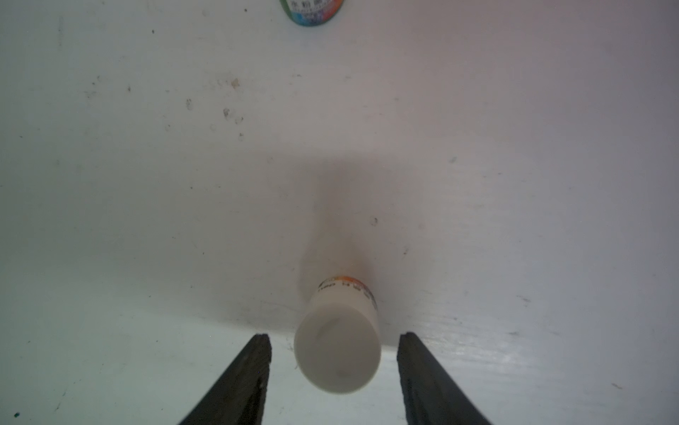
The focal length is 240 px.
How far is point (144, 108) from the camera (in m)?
0.128
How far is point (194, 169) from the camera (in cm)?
12.6
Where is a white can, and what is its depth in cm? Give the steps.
Location: (326, 355)
Edges: (295, 334), (378, 334)
Size in the image = 378 - 295 = 83 px
Real size ≈ 3.1 cm
Distance = focal length * real size / size in the image = 240 * 3.1 / 83 = 9.0 cm
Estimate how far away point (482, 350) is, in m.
0.113
